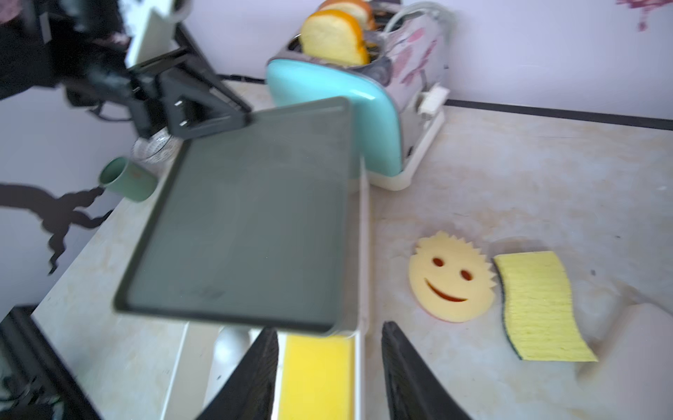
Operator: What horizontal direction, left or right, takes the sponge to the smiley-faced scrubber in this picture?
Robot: right
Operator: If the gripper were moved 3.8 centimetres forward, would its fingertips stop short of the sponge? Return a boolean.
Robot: true
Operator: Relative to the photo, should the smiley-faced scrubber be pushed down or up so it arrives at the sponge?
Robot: down
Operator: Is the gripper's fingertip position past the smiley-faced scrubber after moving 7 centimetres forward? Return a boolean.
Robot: false
